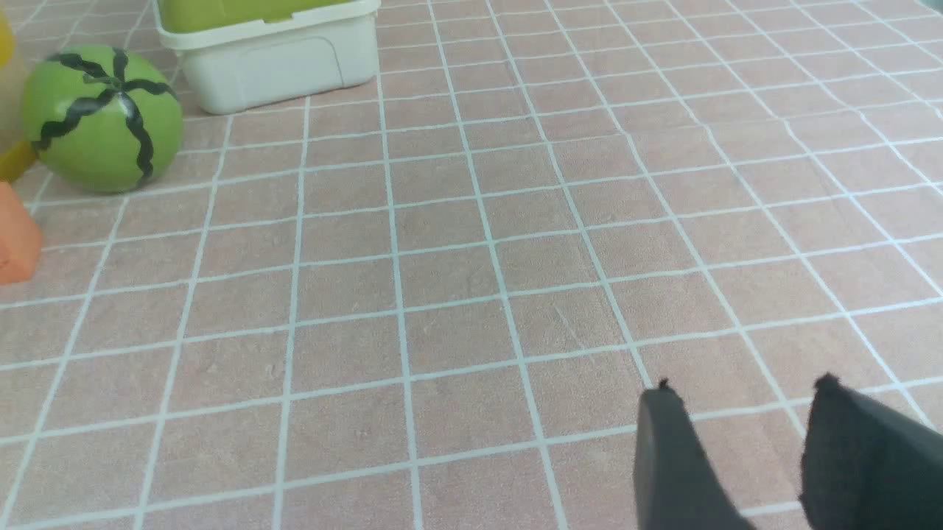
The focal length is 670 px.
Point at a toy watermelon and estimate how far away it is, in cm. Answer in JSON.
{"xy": [102, 118], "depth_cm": 33.4}
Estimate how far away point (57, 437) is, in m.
0.257
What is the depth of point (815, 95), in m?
0.403
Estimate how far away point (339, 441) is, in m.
0.249
